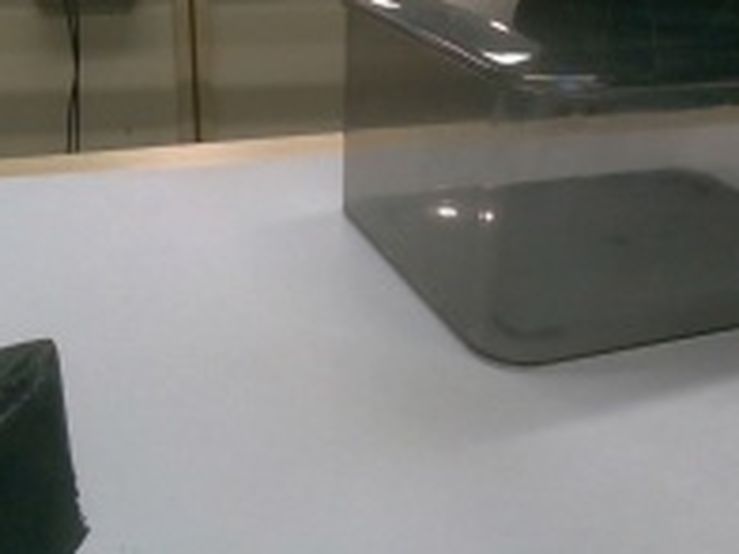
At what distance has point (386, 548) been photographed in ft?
0.677

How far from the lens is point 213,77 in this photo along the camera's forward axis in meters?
1.550

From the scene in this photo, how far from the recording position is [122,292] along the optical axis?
318 mm

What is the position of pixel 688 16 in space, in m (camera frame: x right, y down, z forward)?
(0.122, -0.100, 0.320)

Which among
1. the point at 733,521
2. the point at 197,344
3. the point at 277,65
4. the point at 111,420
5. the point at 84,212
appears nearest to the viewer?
the point at 733,521

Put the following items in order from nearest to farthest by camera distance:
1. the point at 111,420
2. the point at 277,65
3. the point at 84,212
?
the point at 111,420 < the point at 84,212 < the point at 277,65

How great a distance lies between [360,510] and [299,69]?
1481mm

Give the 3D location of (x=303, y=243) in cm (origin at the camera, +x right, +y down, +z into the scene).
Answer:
(-2.9, -1.5, 36.6)

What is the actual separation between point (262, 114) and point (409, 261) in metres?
1.353

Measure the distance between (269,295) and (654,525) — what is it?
0.166 m

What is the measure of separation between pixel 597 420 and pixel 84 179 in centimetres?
28.3

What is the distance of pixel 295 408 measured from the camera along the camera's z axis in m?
0.257

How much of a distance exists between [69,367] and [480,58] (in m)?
0.167

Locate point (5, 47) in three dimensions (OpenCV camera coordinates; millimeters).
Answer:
(-596, -376, 1353)

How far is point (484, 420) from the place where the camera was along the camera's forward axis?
0.843ft

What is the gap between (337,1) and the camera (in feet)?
5.205

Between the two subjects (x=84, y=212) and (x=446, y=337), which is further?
(x=84, y=212)

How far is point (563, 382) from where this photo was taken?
27.8 cm

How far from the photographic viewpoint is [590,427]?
25.6cm

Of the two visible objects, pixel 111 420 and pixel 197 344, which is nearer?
pixel 111 420

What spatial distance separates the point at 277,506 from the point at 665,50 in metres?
0.186

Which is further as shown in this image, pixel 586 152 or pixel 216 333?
pixel 216 333

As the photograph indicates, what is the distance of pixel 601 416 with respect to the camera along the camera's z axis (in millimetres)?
262
